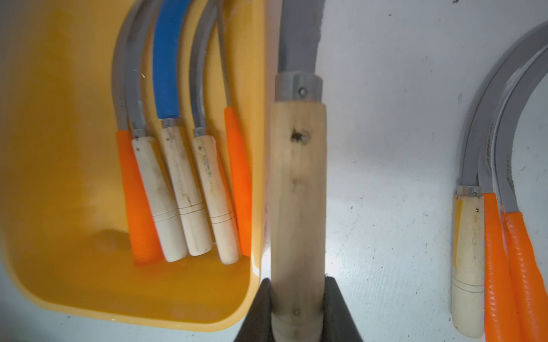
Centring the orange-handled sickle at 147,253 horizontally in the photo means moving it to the right.
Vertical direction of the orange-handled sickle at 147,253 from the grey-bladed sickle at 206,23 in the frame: down
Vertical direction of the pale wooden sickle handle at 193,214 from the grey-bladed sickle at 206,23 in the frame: down
